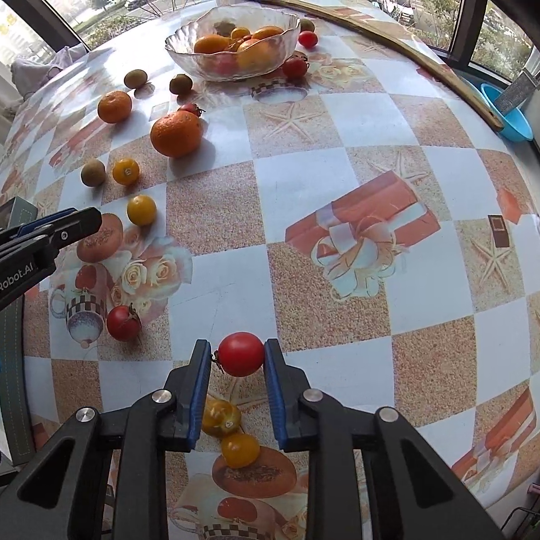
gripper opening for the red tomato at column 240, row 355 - 2.2 cm
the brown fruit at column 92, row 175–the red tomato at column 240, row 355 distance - 18.9 cm
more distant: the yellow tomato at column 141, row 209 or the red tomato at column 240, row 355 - The yellow tomato
